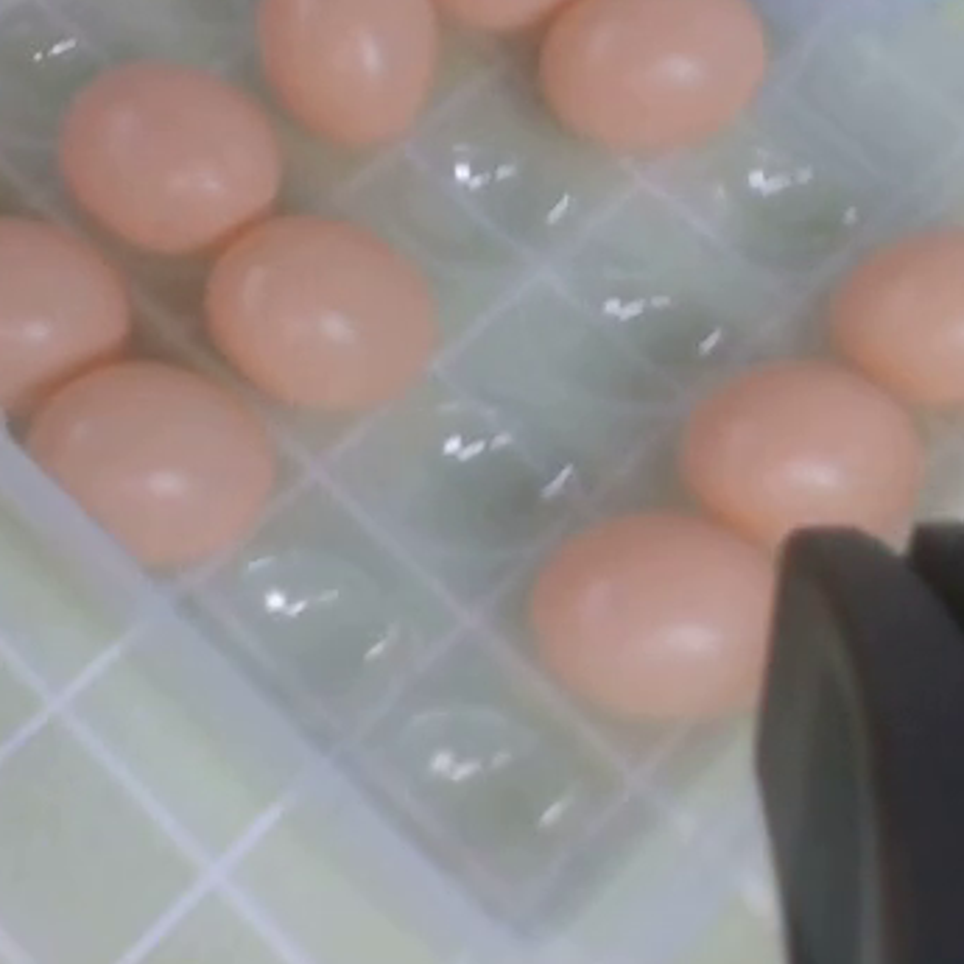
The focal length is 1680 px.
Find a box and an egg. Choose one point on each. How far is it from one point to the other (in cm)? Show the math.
Box: at (356, 604), depth ≈ 36.8 cm
Egg: at (649, 613), depth ≈ 33.9 cm
Offset across the image ≈ 5.7 cm
Depth offset = 36.8 - 33.9 = 2.9 cm
Total distance = √(offset across the image² + depth offset²) = √(5.7² + 2.9²) = 6.4 cm
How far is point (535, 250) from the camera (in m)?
0.410
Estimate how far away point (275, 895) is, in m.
0.344
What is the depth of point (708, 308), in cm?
40.6
